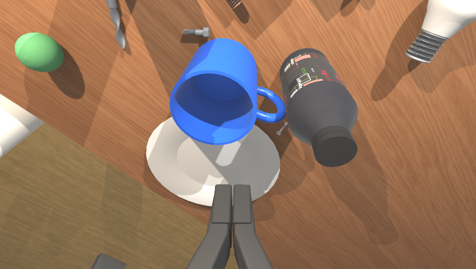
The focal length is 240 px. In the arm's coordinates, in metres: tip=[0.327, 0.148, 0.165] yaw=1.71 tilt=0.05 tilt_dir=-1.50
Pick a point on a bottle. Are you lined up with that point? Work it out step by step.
Bottle: at (319, 106)
Going straight down, the gripper lands at: (245, 67)
Offset right in the picture ≈ 0.061 m
Offset up in the picture ≈ 0.014 m (measured in the arm's xy plane; from this camera angle, the point appears below the landing spot)
Picture right, in the arm's axes = (cos(yaw), sin(yaw)) = (cos(1.71), sin(1.71)) = (-0.139, 0.990)
Picture up, in the arm's axes = (-sin(yaw), cos(yaw)) = (-0.990, -0.139)
Move = offset right × picture right + offset up × picture up = 0.061 × (-0.139, 0.990) + 0.014 × (-0.990, -0.139) = (-0.022, 0.058) m
New position = tip + move = (0.327, 0.148) + (-0.022, 0.058) = (0.305, 0.206) m
Distance to move = √((-0.022)² + 0.058²) = 0.062 m
Lined up (within 0.02 m)? 0.062 ≥ 0.02, so no
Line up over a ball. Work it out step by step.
Ball: at (39, 52)
Going straight down, the gripper lands at: (245, 67)
Offset right in the picture ≈ -0.221 m
Offset up in the picture ≈ 0.028 m
Picture right, in the arm's axes = (cos(yaw), sin(yaw)) = (cos(1.71), sin(1.71)) = (-0.139, 0.990)
Picture up, in the arm's axes = (-sin(yaw), cos(yaw)) = (-0.990, -0.139)
Move = offset right × picture right + offset up × picture up = -0.221 × (-0.139, 0.990) + 0.028 × (-0.990, -0.139) = (0.003, -0.223) m
New position = tip + move = (0.327, 0.148) + (0.003, -0.223) = (0.330, -0.075) m
Distance to move = √(0.003² + (-0.223)²) = 0.223 m
Lined up before moving (within 0.02 m)? 0.223 ≥ 0.02, so no
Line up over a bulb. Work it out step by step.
Bulb: at (441, 26)
Going straight down, the gripper lands at: (245, 67)
Offset right in the picture ≈ 0.179 m
Offset up in the picture ≈ 0.055 m
Picture right, in the arm's axes = (cos(yaw), sin(yaw)) = (cos(1.71), sin(1.71)) = (-0.139, 0.990)
Picture up, in the arm's axes = (-sin(yaw), cos(yaw)) = (-0.990, -0.139)
Move = offset right × picture right + offset up × picture up = 0.179 × (-0.139, 0.990) + 0.055 × (-0.990, -0.139) = (-0.079, 0.170) m
New position = tip + move = (0.327, 0.148) + (-0.079, 0.170) = (0.248, 0.318) m
Distance to move = √((-0.079)² + 0.170²) = 0.187 m
Lined up before moving (within 0.02 m)? 0.187 ≥ 0.02, so no
